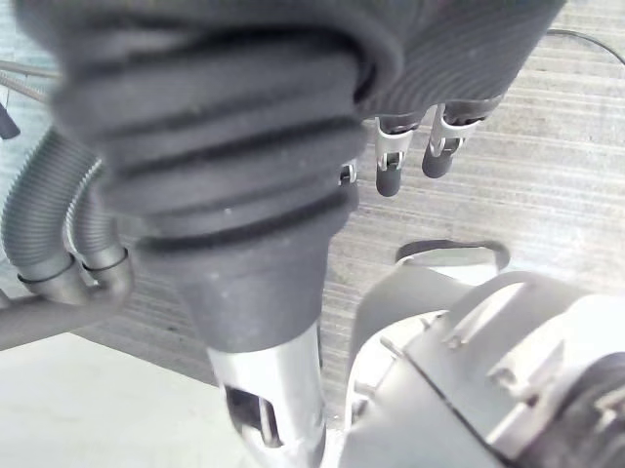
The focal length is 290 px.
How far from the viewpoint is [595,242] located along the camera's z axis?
0.506 metres

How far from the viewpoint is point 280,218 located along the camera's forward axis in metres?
0.058

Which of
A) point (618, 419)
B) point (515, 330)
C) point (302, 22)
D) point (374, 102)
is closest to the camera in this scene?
point (302, 22)

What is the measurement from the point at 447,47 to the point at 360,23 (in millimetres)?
23

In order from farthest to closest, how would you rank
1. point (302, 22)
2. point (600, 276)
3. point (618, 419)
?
1. point (600, 276)
2. point (618, 419)
3. point (302, 22)

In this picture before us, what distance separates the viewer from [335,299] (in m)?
0.633

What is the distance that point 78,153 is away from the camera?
18.0 cm

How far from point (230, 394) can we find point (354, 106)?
71 millimetres

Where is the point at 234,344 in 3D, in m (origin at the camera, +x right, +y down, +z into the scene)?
(-0.015, 0.021, 0.064)

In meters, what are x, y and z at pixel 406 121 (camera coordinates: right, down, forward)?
(0.052, -0.065, 0.153)

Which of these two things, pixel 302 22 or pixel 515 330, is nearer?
pixel 302 22

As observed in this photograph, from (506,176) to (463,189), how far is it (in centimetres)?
7.2

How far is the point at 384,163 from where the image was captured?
21.5 centimetres

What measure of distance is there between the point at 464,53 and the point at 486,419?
14.9cm

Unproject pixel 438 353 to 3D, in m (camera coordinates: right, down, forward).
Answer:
(0.078, 0.062, 0.173)

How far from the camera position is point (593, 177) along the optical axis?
0.495 metres

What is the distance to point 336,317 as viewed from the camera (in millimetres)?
644

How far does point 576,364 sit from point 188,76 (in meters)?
0.178

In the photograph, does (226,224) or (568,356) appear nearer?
(226,224)

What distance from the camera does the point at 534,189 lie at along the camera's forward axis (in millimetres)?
515

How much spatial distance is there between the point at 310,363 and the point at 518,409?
115 mm

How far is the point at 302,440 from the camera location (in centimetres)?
6.7
